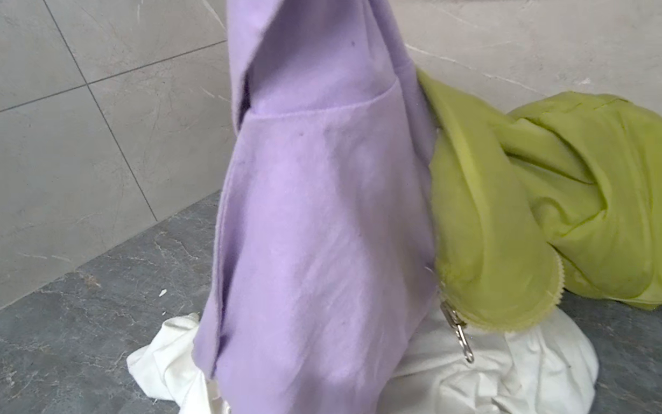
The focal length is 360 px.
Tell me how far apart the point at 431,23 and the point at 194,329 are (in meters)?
0.402

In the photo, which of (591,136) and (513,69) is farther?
(513,69)

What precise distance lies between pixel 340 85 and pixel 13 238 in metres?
0.577

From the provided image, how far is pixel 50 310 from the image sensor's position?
1.410 ft

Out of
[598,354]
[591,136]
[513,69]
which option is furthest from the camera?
[513,69]

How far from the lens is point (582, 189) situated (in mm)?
233

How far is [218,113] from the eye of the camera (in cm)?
65.4

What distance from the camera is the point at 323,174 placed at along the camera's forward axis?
0.463ft

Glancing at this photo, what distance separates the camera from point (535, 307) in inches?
7.71

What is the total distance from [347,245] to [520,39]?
0.335 metres

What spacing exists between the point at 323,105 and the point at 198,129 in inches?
21.73

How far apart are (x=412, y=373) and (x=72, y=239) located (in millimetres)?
545

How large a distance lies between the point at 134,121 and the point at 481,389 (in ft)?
1.873

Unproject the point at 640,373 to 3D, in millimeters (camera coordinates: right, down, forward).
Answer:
(232, 117, 251)

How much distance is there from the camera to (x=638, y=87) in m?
0.313

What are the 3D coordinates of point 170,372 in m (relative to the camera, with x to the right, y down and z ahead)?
(-0.128, 0.125, 0.287)

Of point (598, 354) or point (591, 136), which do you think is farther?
point (598, 354)

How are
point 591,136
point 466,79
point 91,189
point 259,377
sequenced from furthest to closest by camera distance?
point 91,189 > point 466,79 > point 591,136 > point 259,377

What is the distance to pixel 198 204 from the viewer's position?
57.0 centimetres

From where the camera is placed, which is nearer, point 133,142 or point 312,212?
point 312,212

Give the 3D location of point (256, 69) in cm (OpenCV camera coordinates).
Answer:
(-2.6, -4.5, 13.4)

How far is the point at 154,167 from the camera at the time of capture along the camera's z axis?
1.988ft

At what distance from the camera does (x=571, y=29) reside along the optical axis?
0.333 meters
